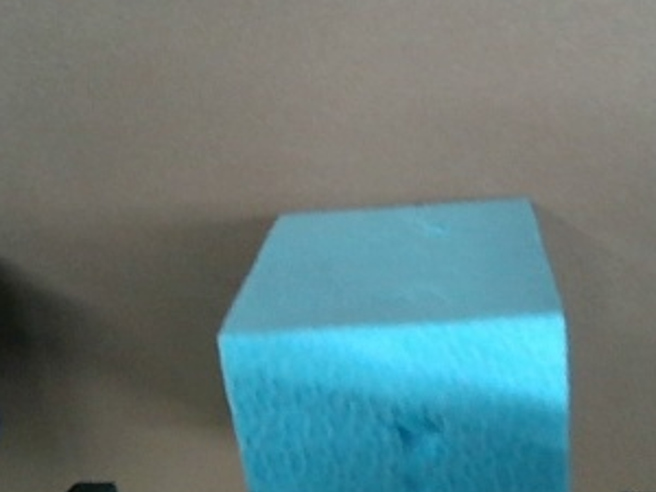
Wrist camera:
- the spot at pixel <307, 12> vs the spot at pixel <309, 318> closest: The spot at pixel <309, 318>.
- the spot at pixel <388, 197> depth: 19.5 cm.
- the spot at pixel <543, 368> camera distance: 13.9 cm.
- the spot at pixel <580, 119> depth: 18.2 cm.
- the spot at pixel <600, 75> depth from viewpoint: 17.8 cm.
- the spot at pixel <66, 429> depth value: 23.1 cm.
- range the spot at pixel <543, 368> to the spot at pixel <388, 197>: 6.8 cm.
